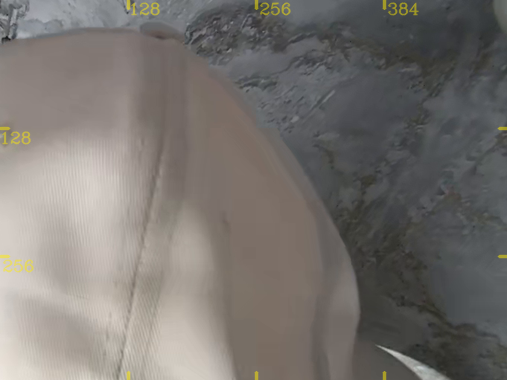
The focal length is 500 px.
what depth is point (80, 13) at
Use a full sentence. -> The camera is separated from point (80, 13) by 52.0 cm.
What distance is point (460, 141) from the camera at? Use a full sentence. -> The estimated depth of point (460, 141) from the camera is 32.6 cm.
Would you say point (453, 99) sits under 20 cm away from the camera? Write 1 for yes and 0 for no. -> 0
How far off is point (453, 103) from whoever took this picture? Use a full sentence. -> The range from the camera to point (453, 103) is 33.1 cm.
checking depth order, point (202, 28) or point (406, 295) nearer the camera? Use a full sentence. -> Of point (406, 295) and point (202, 28), the one nearer the lens is point (406, 295).
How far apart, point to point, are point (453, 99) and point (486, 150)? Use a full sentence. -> The straight-line distance between point (453, 99) and point (486, 150) is 3.3 cm.
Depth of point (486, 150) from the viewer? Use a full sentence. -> Point (486, 150) appears at a camera distance of 32.0 cm.
